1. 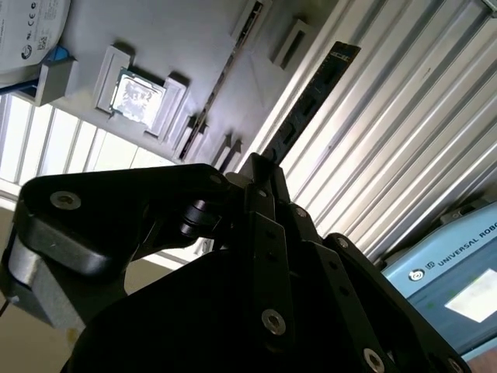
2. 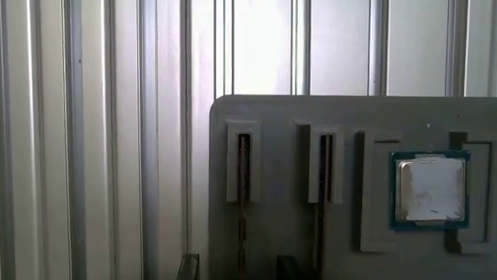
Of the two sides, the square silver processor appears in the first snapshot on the left.
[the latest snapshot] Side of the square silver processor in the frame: right.
